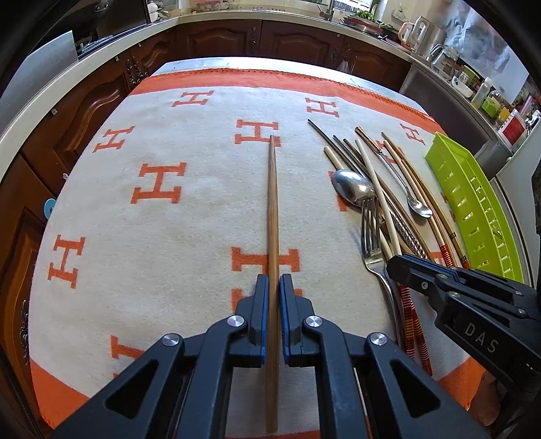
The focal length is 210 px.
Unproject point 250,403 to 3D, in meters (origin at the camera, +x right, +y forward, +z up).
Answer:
(-0.011, 0.091, -0.103)

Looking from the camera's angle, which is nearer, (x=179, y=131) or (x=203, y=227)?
(x=203, y=227)

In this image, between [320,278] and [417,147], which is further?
[417,147]

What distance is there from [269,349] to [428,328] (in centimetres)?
13.5

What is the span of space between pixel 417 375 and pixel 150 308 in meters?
0.141

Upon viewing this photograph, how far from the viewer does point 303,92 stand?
259 mm

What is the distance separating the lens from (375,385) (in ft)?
0.157

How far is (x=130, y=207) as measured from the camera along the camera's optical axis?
140mm

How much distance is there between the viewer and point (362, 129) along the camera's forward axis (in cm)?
22.0

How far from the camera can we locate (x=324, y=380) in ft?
0.164

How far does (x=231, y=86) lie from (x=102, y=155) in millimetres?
196

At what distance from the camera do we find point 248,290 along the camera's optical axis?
4.93 inches

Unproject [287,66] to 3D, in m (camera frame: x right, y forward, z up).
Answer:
(0.036, 0.324, 0.329)

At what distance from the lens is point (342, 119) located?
23.4 centimetres

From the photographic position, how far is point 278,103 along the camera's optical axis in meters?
0.231

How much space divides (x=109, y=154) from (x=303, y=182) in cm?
20.6

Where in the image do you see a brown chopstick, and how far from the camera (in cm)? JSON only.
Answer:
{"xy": [273, 202], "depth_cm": 15.6}

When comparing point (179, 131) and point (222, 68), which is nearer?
point (179, 131)
